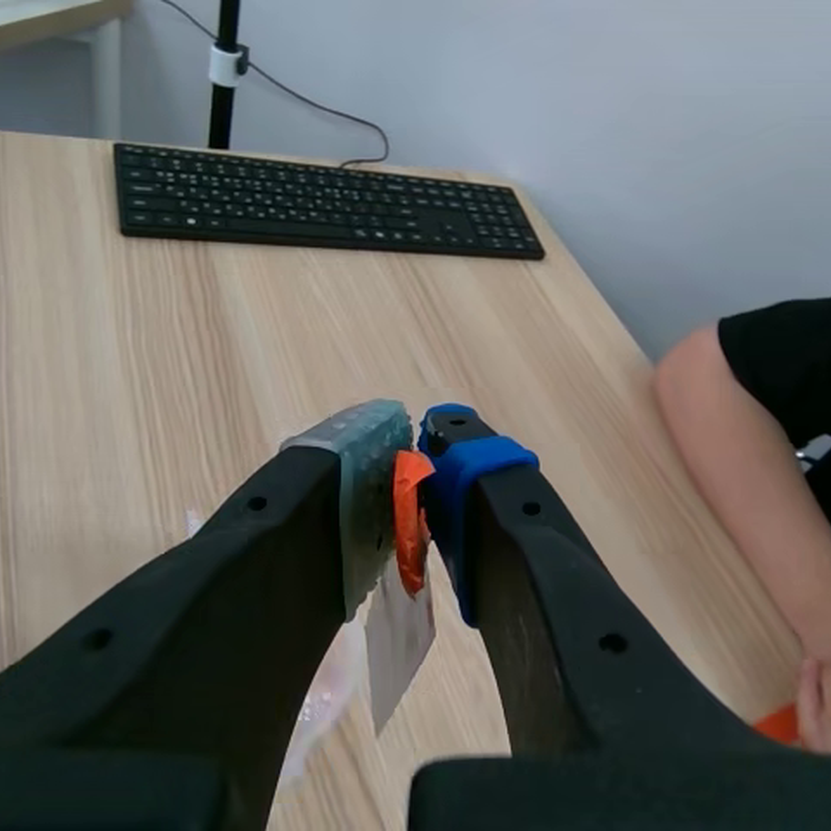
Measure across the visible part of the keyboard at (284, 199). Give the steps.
Physical size ≈ 41.2 cm
Edges: (116, 189), (525, 214)
Apparent size = √((525 − 116)² + (214 − 189)²) = 410 px
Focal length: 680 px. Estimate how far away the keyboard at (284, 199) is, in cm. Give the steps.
Distance = focal length × physical size ÷ apparent size = 680 × 41.2 ÷ 410 = 68.3 cm
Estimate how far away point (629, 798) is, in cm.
4.3
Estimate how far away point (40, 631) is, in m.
0.341
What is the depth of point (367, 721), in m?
0.365
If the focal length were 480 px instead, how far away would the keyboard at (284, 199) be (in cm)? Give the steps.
Distance = focal length × physical size ÷ apparent size = 480 × 41.2 ÷ 410 = 48.2 cm
